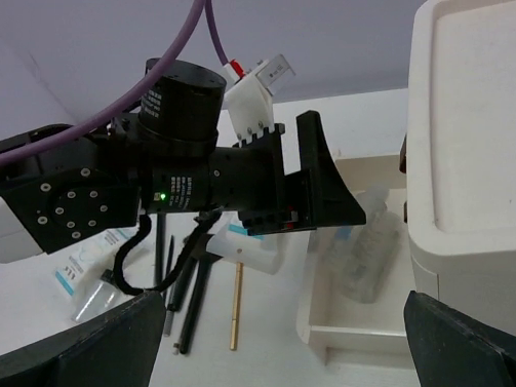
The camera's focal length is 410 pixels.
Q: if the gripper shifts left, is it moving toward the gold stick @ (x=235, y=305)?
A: yes
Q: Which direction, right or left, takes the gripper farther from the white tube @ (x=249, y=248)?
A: right
